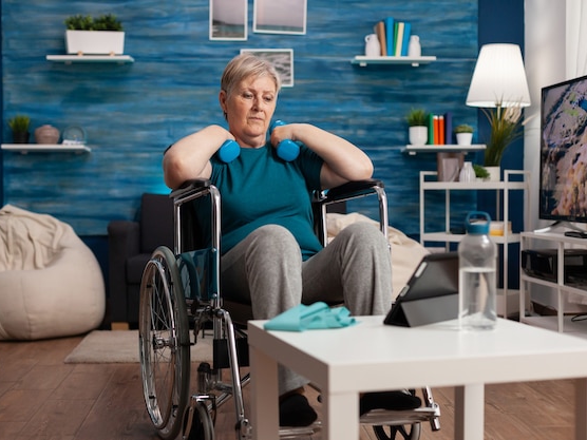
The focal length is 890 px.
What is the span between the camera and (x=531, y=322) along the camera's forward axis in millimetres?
4222

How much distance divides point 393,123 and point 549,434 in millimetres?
3086

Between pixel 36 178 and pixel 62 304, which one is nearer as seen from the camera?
pixel 62 304

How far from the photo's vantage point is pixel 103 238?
5388 millimetres

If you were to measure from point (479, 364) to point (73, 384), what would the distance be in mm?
2287

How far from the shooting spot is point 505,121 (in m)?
4.87

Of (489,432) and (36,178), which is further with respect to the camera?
(36,178)

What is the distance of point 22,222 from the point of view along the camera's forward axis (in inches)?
194

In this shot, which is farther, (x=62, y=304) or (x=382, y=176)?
(x=382, y=176)

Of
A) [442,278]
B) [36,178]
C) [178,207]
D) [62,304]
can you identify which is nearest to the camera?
[442,278]

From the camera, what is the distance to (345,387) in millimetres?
1316

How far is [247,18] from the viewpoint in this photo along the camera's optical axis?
534 centimetres

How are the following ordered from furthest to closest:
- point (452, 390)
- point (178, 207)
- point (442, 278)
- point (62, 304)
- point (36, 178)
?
point (36, 178), point (62, 304), point (452, 390), point (178, 207), point (442, 278)

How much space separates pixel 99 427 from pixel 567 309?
270cm

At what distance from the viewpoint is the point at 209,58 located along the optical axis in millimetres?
5347

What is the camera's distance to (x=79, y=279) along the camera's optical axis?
15.0 feet

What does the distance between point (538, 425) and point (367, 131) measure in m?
2.98

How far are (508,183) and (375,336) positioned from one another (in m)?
3.33

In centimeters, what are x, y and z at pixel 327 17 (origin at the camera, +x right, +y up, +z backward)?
(21, 123, -537)

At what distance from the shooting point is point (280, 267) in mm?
1989

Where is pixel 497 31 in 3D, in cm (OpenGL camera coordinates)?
(126, 116, -549)

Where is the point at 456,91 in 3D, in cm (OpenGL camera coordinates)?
(99, 78, -542)

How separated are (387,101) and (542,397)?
106 inches
